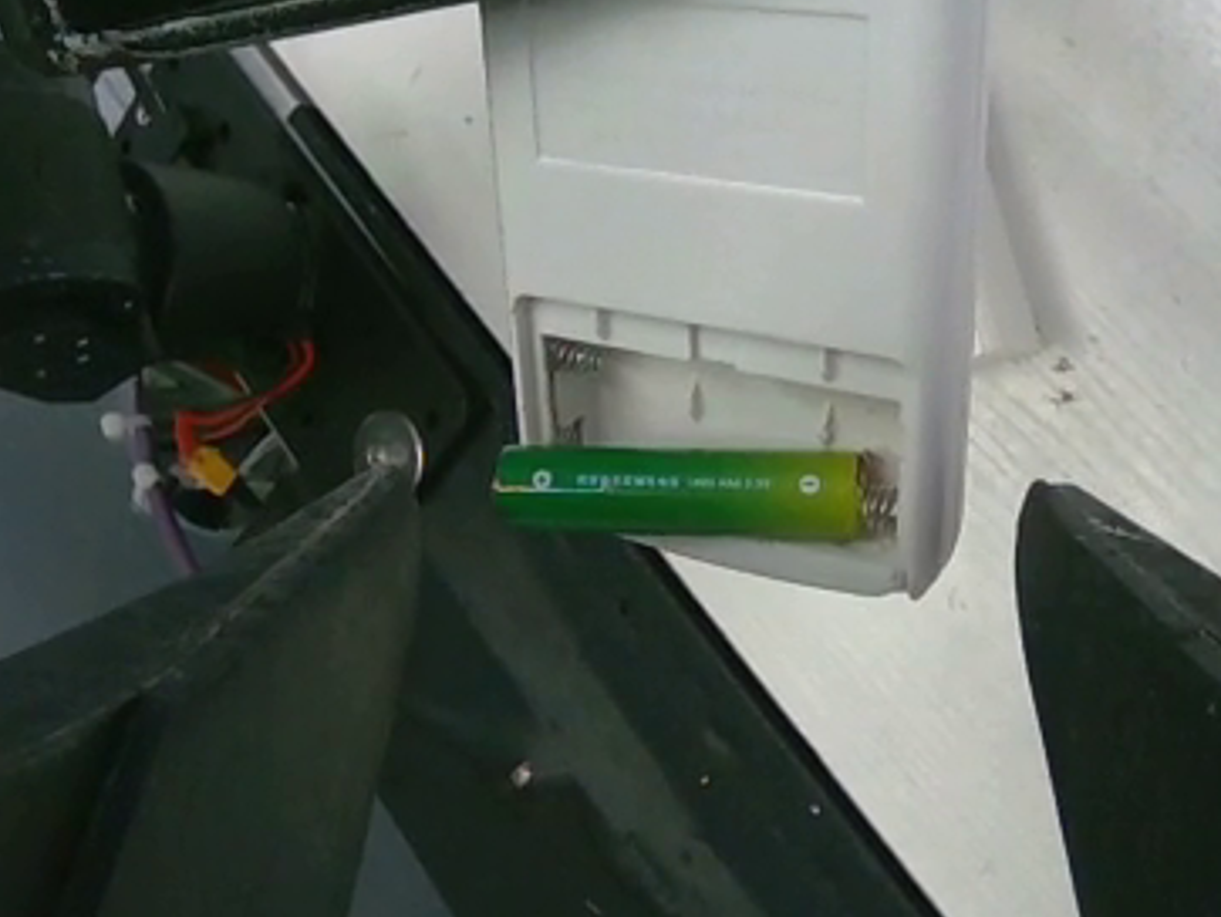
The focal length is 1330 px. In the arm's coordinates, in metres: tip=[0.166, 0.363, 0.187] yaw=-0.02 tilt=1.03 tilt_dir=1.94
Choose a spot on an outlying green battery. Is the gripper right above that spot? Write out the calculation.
Outlying green battery: at (554, 487)
Where the gripper would land: (712, 506)
Gap right in the image ~ -0.017 m
Gap up in the image ~ 0.002 m
Image right, in the arm's axes = (cos(yaw), sin(yaw)) = (cos(-0.02), sin(-0.02)) = (1.000, -0.020)
Image up, in the arm's axes = (-sin(yaw), cos(yaw)) = (0.020, 1.000)
Move = gap right * image right + gap up * image up = -0.017 * (1.000, -0.020) + 0.002 * (0.020, 1.000) = (-0.017, 0.002) m
Goal = tip + move = (0.166, 0.363) + (-0.017, 0.002) = (0.149, 0.365) m
Length of the move = sqrt((-0.017)**2 + 0.002**2) = 0.017 m
Lined up (within 0.02 m)? 0.017 < 0.02, so yes
